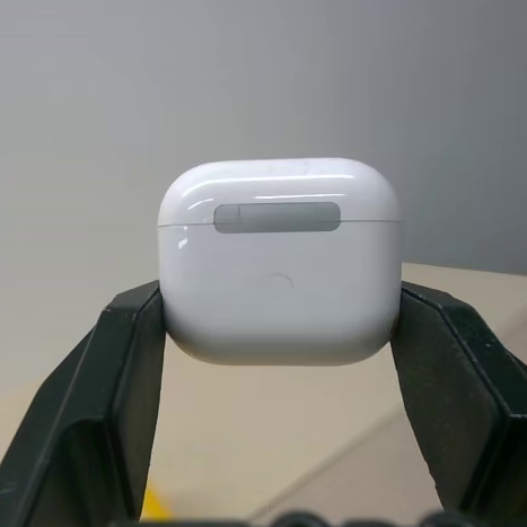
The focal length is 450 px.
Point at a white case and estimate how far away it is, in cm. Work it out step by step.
Position in the image: (275, 277)
Endpoints: (159, 261), (400, 261)
Apparent size = 400 - 159 = 241 px
Physical size ~ 4.8 cm
Distance = focal length * physical size / apparent size = 450 * 4.8 / 241 = 9.0 cm
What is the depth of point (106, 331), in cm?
7.5
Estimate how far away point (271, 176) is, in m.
0.09
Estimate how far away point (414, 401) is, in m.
0.08
